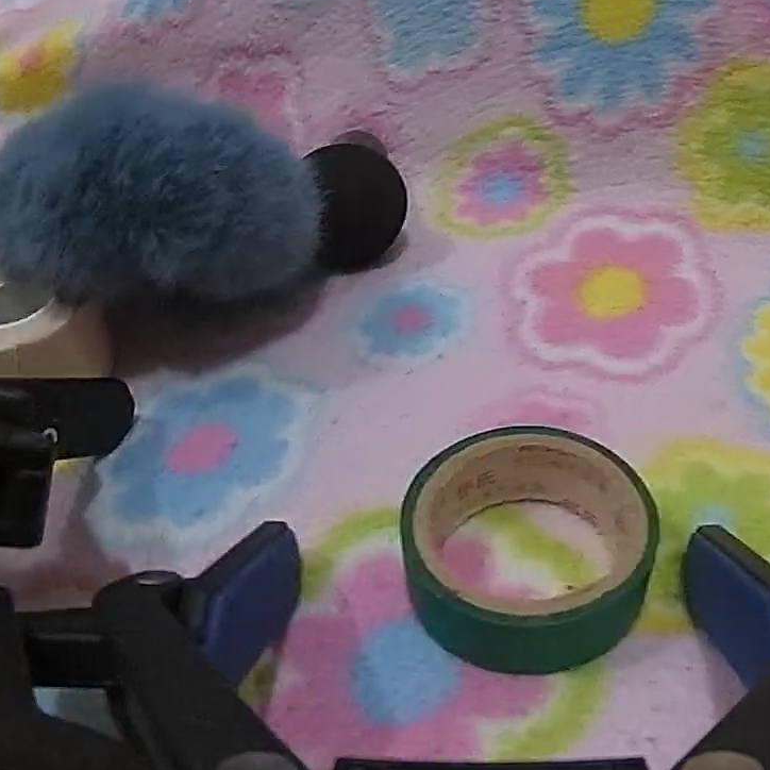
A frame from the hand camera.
Compute the depth of the green tape roll at (506, 464) in camera coordinates. A rough figure will do. Answer: About 16 centimeters.
Compute the depth of the beige tape roll at (4, 329) in camera coordinates. A rough figure will do. Answer: About 18 centimeters.
Quick check: width of the green tape roll at (506, 464)? A rough figure will do. Answer: About 4 centimeters.
Please compute the straight-line distance between the green tape roll at (506, 464) and the beige tape roll at (4, 329). A rough figure will do. Answer: About 13 centimeters.
